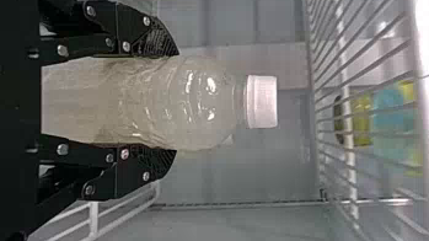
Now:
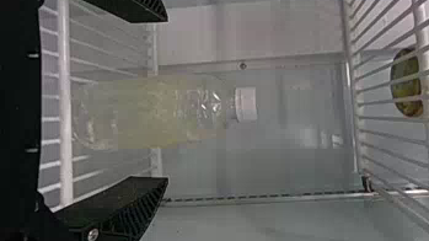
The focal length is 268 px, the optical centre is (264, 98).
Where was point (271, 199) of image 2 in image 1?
[246, 205]
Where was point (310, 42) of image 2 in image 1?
[282, 79]
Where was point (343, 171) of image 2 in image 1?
[308, 184]
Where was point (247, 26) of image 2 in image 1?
[233, 65]
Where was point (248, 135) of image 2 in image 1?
[231, 153]
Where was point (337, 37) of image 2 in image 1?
[304, 76]
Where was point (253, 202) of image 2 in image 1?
[232, 207]
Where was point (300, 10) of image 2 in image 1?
[275, 53]
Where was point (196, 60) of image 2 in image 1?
hidden
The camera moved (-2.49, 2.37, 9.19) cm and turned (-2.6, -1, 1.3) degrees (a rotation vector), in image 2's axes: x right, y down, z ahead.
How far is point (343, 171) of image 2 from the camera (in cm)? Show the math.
Same point in image 1: (308, 184)
Lens distortion: small
Without the rotation = (308, 184) rotated by (2.6, 1, -1.3) degrees = (314, 170)
Disparity in x = 314 - 343 = -29 px
Pixels from centre = 314 - 264 = 50 px
Depth = (focal length * move right - pixels from centre * move ahead) / disparity = (268 * (-2.49) - 50 * 9.19) / (-29) = (-667.32 - 459.5) / (-29) = -1126.82 / (-29) = 38.9 cm
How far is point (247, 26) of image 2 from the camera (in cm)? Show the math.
Same point in image 1: (233, 65)
Lens distortion: small
Without the rotation = (233, 65) rotated by (2.6, 1, -1.3) degrees = (237, 53)
Disparity in y = 53 - 26 = 27 px
Pixels from centre = 53 - 98 = -45 px
Depth = (focal length * move down - pixels from centre * move ahead) / disparity = (268 * 2.37 - (-45) * 9.19) / 27 = (635.16 - (-413.55)) / 27 = 1048.71 / 27 = 38.8 cm
